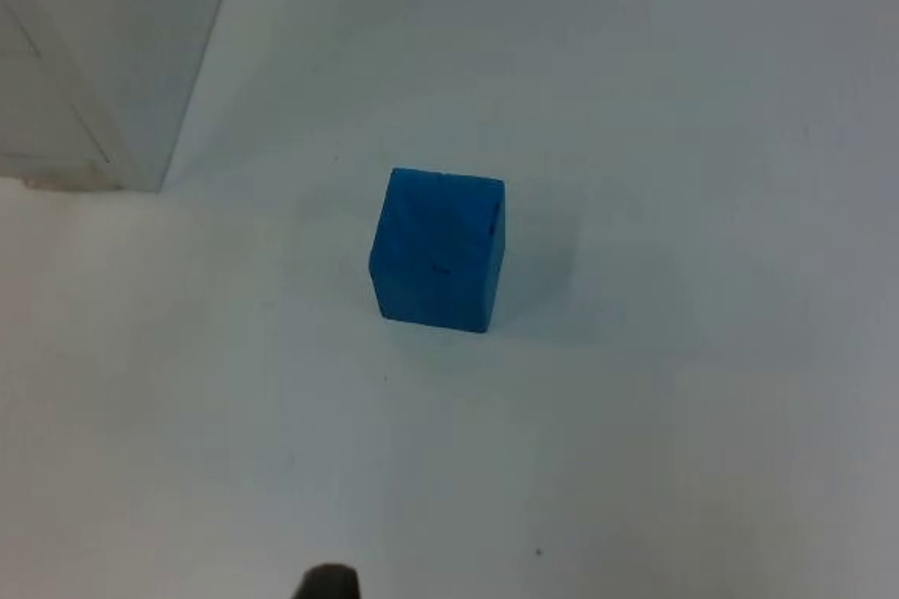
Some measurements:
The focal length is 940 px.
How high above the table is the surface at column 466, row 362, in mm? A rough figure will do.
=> 0 millimeters
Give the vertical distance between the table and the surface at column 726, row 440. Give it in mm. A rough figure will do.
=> 0 millimeters
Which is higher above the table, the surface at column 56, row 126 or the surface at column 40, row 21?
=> the surface at column 40, row 21
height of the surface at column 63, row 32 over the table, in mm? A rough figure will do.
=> 110 millimeters
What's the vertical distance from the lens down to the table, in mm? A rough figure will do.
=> 386 millimeters
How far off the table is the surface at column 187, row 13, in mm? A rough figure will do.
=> 30 millimeters
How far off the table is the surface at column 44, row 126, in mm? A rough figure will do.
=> 49 millimeters
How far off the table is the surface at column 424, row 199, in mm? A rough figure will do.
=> 55 millimeters
